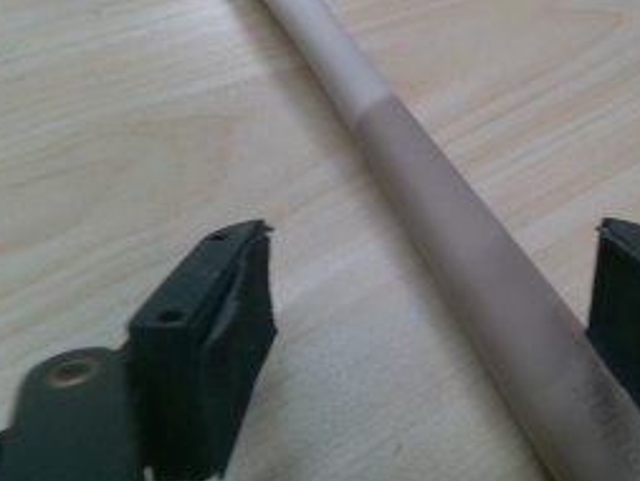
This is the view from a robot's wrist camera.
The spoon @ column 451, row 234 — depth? I'd estimate 10.7 centimeters.
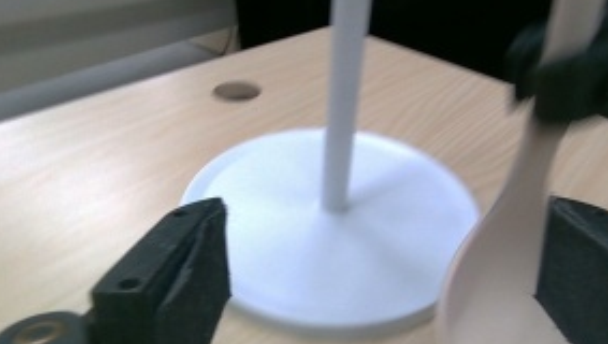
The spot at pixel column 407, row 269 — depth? I'd estimate 27.1 centimeters.
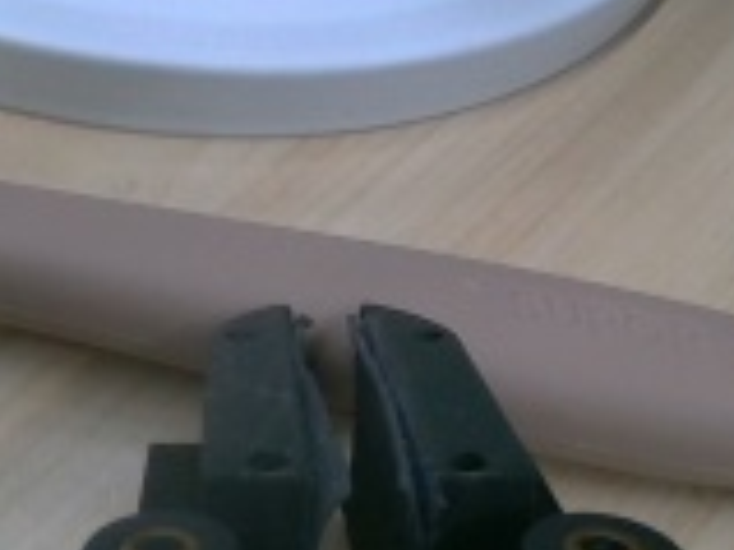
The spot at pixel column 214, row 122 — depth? I'd estimate 13.7 centimeters.
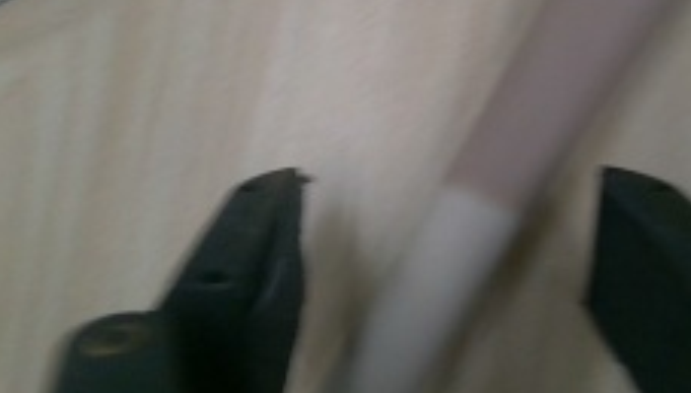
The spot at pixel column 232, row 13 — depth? I'd estimate 12.5 centimeters.
